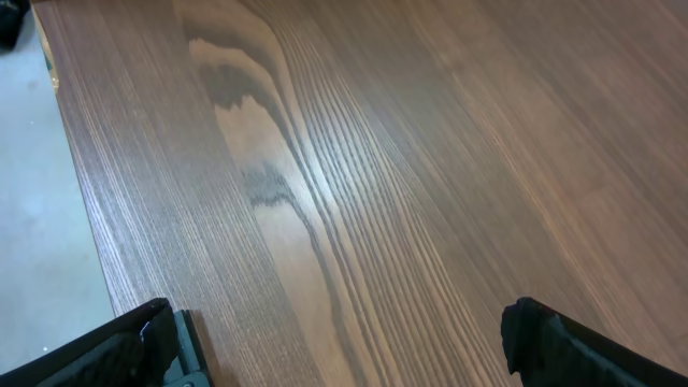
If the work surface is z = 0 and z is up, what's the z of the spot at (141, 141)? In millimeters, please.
0 millimetres

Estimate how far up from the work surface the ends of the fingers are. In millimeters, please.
240 millimetres

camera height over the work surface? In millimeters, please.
340 millimetres

